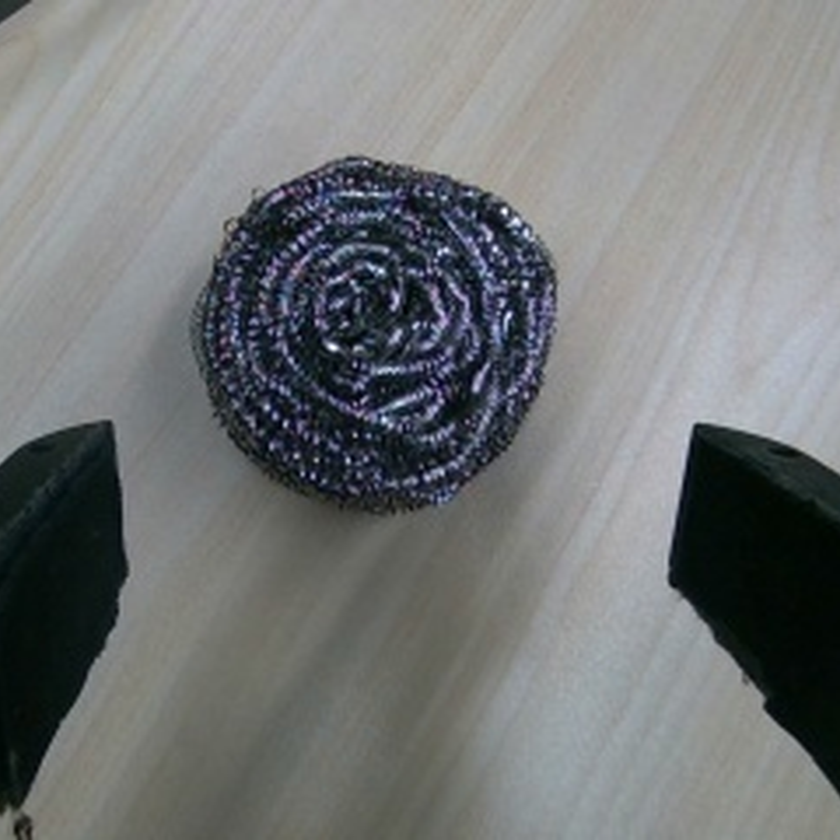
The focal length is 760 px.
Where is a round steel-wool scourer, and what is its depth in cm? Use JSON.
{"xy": [376, 309], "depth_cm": 11.3}
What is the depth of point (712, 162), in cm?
16.4
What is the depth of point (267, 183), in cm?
16.0
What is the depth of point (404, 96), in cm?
16.5
